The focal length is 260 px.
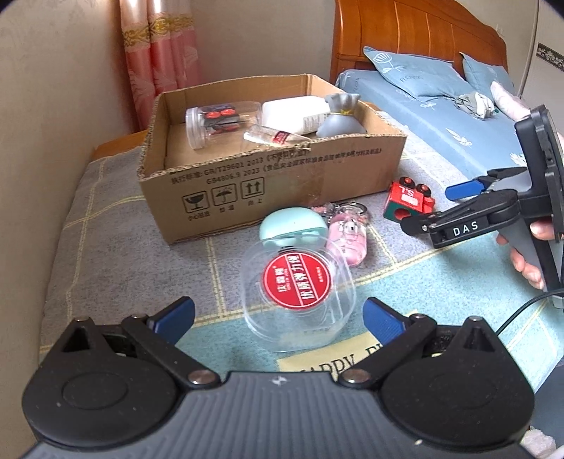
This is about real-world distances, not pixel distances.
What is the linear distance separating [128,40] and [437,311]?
2.562 ft

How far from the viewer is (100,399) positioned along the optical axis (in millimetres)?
41

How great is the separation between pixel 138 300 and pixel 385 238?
0.233 m

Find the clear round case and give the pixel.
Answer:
(300, 293)

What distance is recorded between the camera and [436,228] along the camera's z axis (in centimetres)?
17.6

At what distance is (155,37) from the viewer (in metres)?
0.453

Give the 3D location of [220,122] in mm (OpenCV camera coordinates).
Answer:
(-79, -156, 328)

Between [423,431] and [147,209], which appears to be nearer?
[423,431]

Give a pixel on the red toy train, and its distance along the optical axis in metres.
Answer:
(409,201), 0.238 metres

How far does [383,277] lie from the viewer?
0.214 metres

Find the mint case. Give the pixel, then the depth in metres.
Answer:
(293, 226), 0.222 metres

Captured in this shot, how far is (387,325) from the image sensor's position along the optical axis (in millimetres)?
110

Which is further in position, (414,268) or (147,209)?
(147,209)

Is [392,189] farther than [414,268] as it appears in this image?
Yes

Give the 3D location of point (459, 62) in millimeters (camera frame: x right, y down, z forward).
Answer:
(1227, -1186, 1160)

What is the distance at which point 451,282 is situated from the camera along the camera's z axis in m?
0.209

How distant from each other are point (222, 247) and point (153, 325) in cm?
14.0

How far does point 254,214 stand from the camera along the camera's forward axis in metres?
0.240

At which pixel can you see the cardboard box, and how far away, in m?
[268,184], 0.219 m

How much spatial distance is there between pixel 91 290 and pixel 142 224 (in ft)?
0.280

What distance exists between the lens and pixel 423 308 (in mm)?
193
